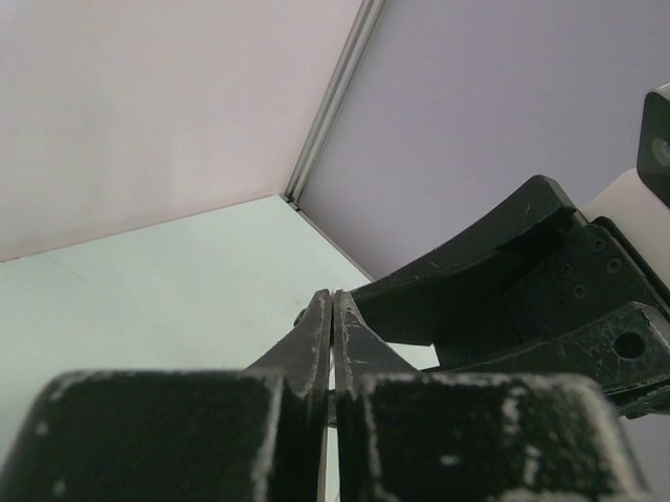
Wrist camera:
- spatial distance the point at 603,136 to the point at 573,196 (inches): 4
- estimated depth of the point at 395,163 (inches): 30
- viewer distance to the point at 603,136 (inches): 22
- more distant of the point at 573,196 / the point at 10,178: point at 573,196
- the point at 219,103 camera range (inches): 24
